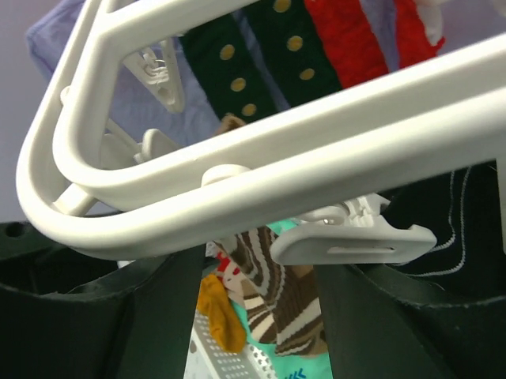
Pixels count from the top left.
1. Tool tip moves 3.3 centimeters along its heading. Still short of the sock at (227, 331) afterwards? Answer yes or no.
yes
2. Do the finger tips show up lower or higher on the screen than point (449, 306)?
higher
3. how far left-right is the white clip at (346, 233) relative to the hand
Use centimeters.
2.6 centimeters to the right
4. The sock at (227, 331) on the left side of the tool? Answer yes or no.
yes
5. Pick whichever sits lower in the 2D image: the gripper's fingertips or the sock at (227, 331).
the sock at (227, 331)
